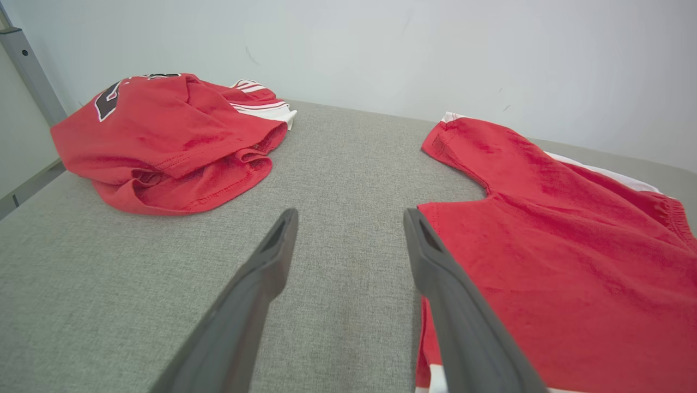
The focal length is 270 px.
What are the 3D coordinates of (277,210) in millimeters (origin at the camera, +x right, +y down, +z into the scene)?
(-60, 12, 226)

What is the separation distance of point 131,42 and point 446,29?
0.63 metres

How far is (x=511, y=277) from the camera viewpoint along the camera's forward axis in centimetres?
20.6

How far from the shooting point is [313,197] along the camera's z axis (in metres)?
0.24

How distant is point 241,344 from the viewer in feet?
0.20

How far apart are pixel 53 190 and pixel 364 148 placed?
30.7cm

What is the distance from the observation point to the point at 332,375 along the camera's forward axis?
155 millimetres

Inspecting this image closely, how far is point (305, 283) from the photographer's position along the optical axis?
0.19 metres

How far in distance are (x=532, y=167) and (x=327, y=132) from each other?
9.69 inches

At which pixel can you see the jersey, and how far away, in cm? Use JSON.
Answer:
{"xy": [168, 137], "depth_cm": 23.9}

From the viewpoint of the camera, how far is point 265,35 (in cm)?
50.8

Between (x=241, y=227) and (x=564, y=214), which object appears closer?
(x=241, y=227)

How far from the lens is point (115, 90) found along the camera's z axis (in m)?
0.27

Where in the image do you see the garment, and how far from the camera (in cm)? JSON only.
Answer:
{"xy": [571, 262], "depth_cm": 22.0}

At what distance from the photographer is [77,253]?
185 mm

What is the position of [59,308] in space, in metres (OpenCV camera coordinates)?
(-0.182, 0.071, 0.159)

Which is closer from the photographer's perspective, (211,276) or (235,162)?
(211,276)

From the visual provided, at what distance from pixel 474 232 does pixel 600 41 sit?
0.56m

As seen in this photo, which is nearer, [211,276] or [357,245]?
[211,276]
